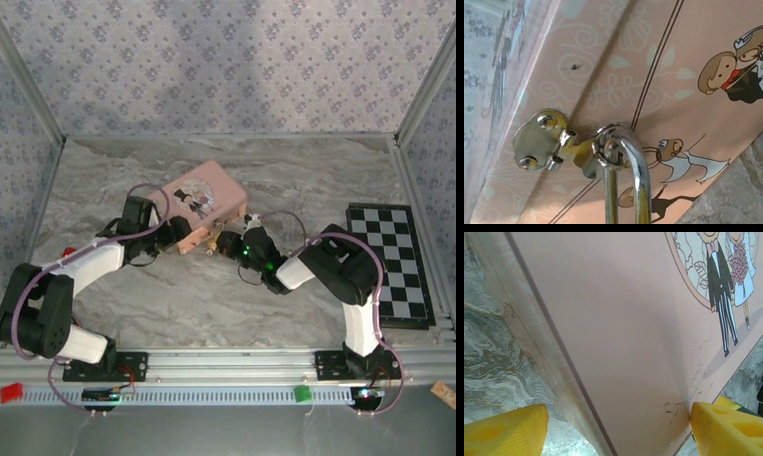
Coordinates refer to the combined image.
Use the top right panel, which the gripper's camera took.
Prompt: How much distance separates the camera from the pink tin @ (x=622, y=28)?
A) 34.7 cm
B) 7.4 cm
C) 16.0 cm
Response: B

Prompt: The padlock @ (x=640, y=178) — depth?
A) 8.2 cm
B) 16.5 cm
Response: A

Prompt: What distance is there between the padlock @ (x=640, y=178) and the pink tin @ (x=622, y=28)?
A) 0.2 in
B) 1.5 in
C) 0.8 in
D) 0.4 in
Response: B

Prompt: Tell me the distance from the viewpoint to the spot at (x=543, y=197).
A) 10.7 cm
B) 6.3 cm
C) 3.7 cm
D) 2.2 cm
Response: A

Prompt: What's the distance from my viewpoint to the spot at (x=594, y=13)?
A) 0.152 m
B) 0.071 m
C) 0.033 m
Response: B

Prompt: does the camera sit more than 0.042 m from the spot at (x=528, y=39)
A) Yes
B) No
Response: A

